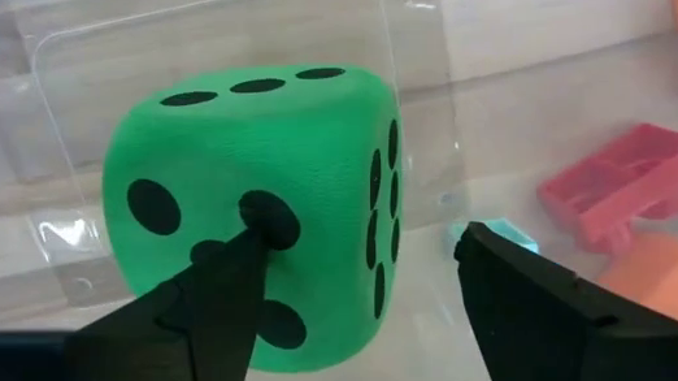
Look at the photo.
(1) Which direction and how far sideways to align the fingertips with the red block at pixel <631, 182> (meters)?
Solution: Right: 0.126 meters.
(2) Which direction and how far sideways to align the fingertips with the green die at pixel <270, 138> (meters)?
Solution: Left: 0.023 meters.
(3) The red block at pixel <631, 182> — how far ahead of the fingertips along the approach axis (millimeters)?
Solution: About 74 millimeters.
